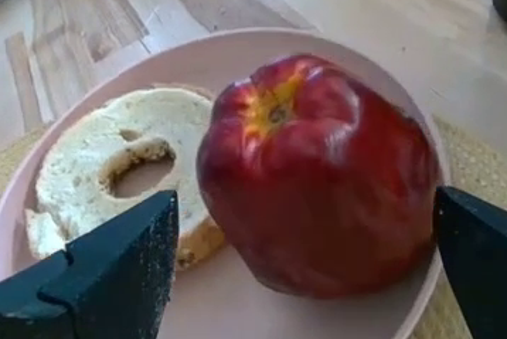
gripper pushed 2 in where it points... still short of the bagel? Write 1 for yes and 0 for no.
1
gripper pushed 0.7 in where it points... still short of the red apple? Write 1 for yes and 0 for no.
0
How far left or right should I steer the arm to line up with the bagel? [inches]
left: 2.6
